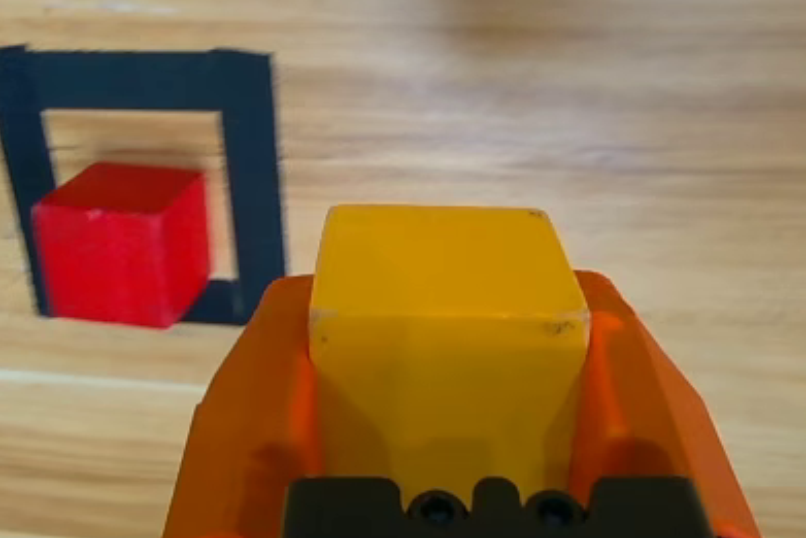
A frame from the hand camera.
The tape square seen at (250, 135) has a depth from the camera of 26.6 cm.
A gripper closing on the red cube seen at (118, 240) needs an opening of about 5.5 cm.
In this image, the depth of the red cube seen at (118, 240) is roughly 24.4 cm.
